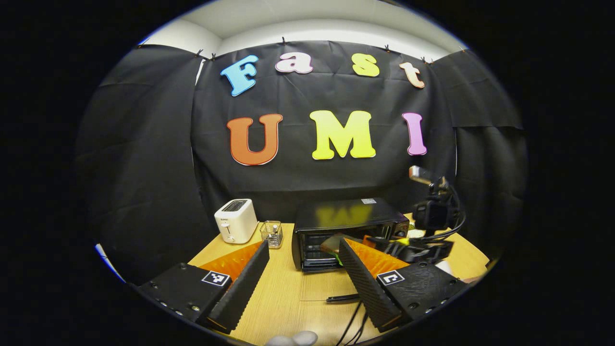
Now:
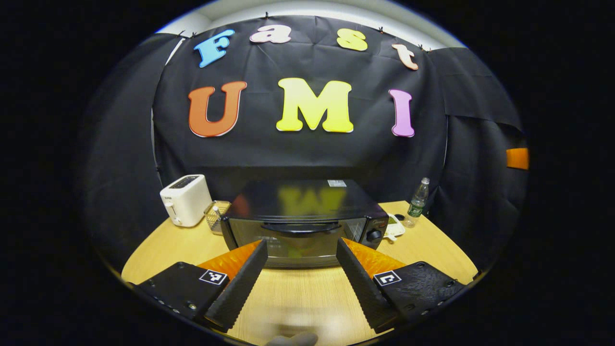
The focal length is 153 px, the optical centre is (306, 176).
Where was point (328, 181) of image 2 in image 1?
[362, 200]
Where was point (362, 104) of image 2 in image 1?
[381, 130]
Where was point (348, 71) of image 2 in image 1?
[366, 100]
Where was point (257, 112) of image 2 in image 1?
[294, 143]
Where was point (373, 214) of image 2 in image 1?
[398, 219]
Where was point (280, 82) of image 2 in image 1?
[312, 115]
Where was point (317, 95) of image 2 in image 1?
[343, 125]
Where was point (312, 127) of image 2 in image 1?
[342, 155]
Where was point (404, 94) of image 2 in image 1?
[415, 115]
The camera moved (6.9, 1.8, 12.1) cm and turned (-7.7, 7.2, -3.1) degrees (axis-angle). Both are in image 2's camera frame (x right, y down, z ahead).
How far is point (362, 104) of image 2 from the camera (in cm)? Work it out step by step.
Same point in image 1: (381, 130)
Lens distortion: too large to triangulate
Depth by eye ≈ 56.4 cm
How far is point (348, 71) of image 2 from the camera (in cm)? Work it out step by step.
Same point in image 1: (366, 100)
Lens distortion: too large to triangulate
Depth by eye ≈ 52.6 cm
